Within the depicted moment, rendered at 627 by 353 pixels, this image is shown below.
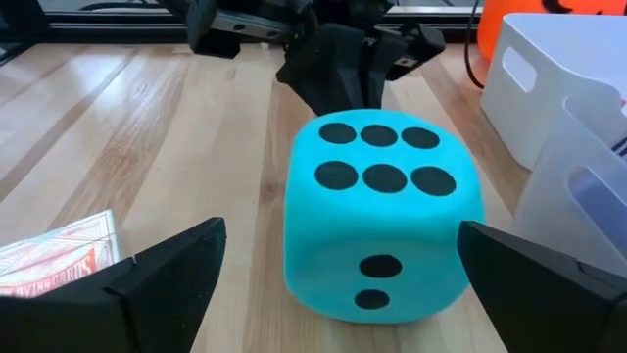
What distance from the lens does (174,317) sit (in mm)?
76

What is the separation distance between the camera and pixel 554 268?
2.77 inches

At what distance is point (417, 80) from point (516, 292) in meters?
0.325

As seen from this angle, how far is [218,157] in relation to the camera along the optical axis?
26.0cm

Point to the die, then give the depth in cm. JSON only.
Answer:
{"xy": [381, 216], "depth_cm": 11.3}

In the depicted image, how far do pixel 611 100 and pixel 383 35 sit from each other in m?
0.146

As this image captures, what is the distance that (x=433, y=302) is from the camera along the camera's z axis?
5.50 inches

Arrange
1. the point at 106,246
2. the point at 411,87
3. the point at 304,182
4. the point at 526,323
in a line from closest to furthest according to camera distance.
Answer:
the point at 526,323, the point at 304,182, the point at 106,246, the point at 411,87

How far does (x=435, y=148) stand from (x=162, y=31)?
430mm

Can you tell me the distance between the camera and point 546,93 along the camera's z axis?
220mm

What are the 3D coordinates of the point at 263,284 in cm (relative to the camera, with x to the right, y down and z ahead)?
(-2.9, 6.0, 17.9)

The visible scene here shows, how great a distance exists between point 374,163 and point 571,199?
0.383 feet

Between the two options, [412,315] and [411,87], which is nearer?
[412,315]

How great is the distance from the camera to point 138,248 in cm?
19.4

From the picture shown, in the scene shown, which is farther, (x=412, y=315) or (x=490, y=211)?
(x=490, y=211)

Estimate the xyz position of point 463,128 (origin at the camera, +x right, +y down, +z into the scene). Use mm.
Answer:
(140, -46, 296)

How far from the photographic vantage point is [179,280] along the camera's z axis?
7.7cm

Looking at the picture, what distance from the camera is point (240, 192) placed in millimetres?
231
